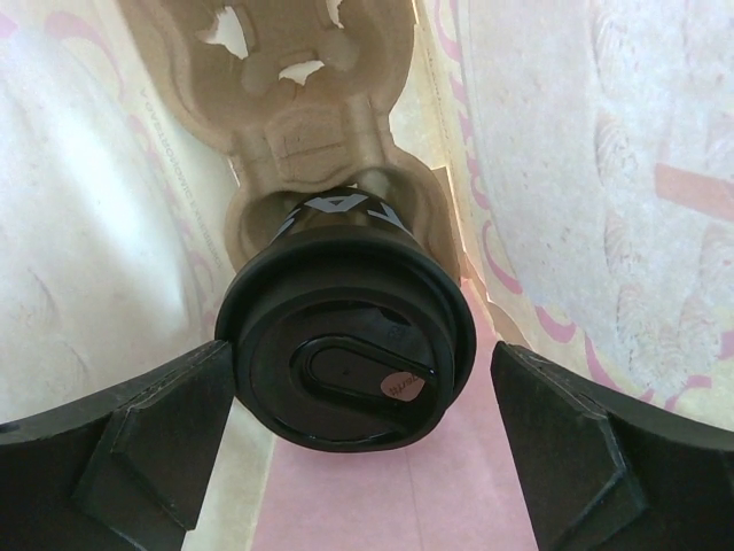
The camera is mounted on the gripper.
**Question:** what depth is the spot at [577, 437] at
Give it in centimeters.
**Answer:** 8.0

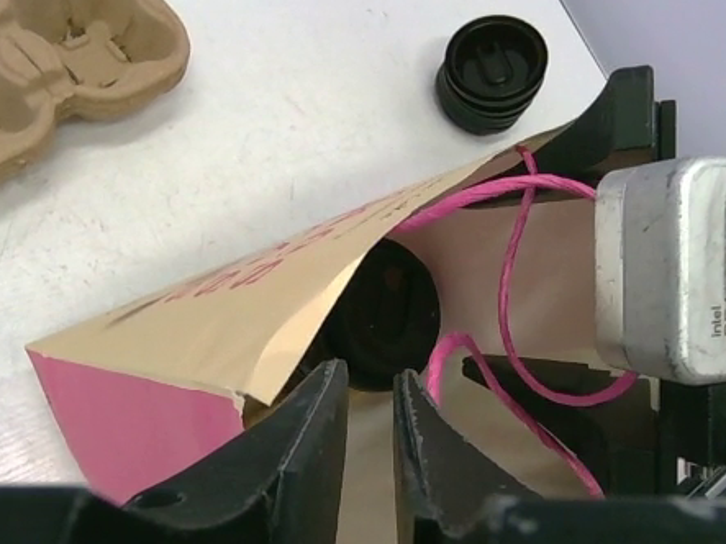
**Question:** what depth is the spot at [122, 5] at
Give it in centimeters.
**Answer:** 46.6

